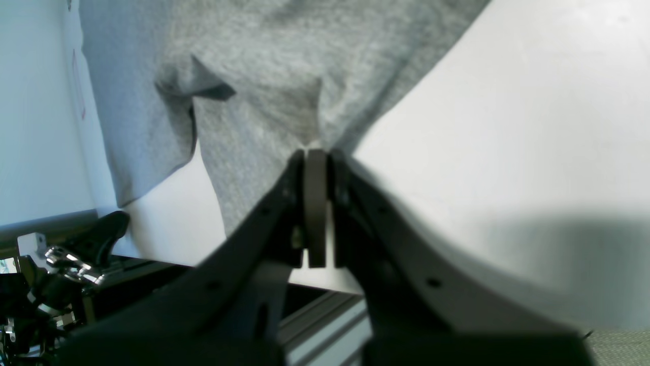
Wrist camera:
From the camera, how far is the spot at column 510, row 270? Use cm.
7.6 cm
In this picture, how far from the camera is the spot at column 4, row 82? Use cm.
74.0 cm
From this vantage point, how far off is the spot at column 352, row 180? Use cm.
9.5 cm
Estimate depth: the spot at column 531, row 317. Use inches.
2.0 in
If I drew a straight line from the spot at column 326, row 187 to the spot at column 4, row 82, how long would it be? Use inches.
44.2 in
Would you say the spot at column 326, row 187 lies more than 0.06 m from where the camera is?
yes
